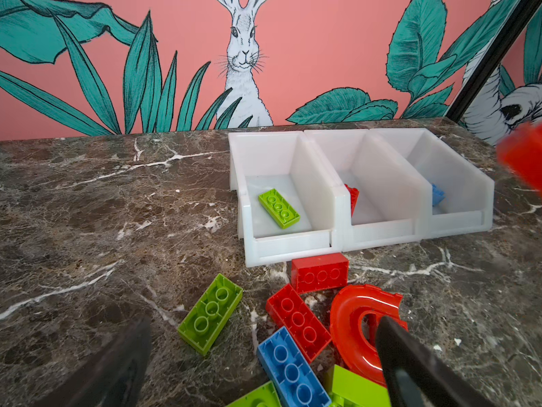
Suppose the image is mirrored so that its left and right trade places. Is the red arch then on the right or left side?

left

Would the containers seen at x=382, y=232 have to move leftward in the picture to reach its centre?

yes

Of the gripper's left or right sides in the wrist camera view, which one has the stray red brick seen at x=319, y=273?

right

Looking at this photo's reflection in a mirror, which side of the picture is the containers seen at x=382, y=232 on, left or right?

left

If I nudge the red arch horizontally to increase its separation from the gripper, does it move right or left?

right

